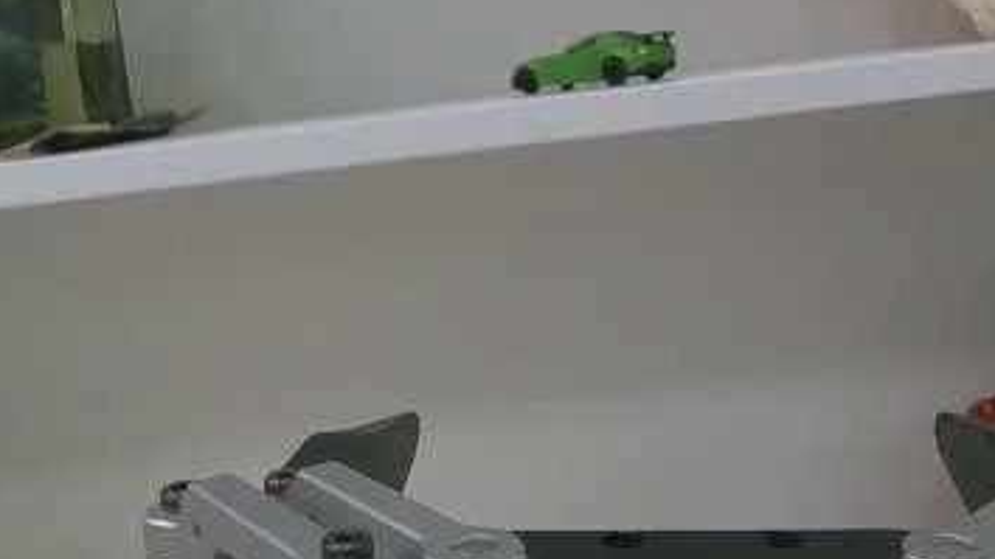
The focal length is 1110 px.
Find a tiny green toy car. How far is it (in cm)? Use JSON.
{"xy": [594, 63], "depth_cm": 50.6}
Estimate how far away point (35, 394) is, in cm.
69.5
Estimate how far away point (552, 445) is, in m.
0.710
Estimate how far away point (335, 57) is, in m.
0.679
